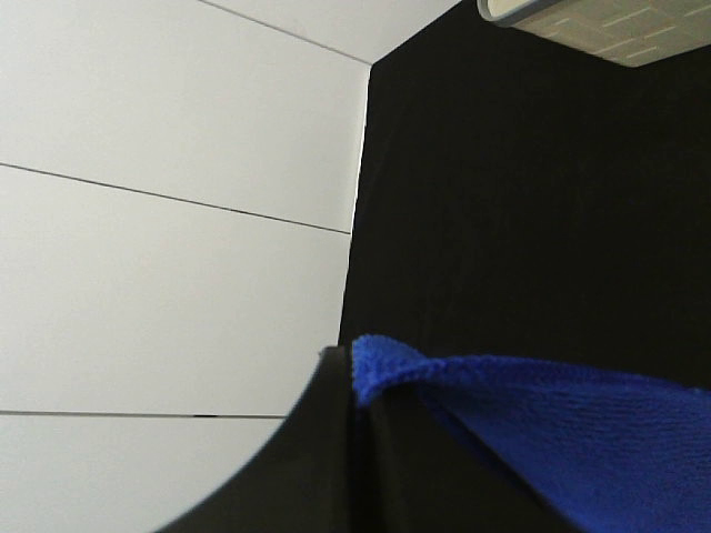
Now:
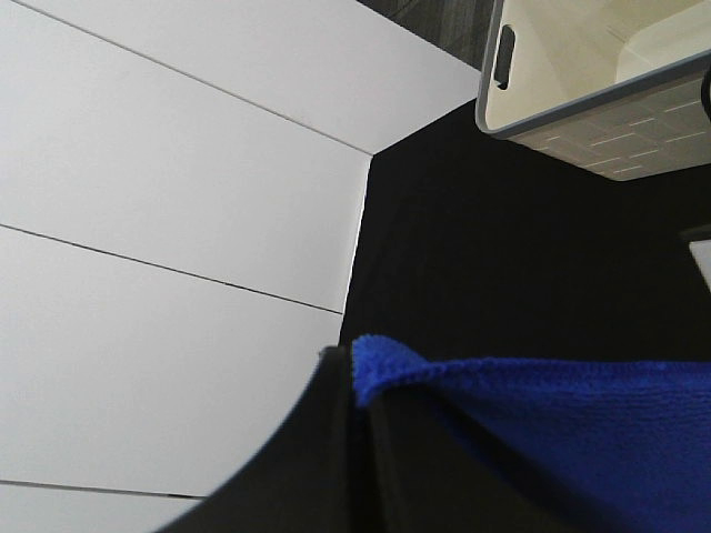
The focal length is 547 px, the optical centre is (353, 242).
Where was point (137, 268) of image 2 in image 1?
[137, 195]
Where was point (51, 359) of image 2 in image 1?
[62, 289]
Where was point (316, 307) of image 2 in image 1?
[320, 227]
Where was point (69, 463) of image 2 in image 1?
[92, 387]
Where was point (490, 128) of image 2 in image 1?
[493, 15]
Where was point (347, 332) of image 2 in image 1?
[356, 253]
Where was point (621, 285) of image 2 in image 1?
[634, 178]
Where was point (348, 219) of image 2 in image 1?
[350, 134]
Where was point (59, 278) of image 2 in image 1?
[60, 209]
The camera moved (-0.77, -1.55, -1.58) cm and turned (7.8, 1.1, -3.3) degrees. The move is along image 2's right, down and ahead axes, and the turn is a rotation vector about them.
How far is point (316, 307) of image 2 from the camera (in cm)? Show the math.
In image 1: (320, 227)
Lens distortion: small
With the camera's turn undone = (320, 227) rotated by (-7.8, -1.1, 3.3) degrees = (308, 299)
Disparity in x = 308 - 316 = -8 px, too small to triangulate
Depth ~ 94.0 cm
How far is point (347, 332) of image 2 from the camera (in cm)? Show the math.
In image 1: (356, 253)
Lens distortion: small
With the camera's turn undone = (356, 253) rotated by (-7.8, -1.1, 3.3) degrees = (343, 328)
Disparity in x = 343 - 347 = -4 px, too small to triangulate
Depth ~ 94.4 cm
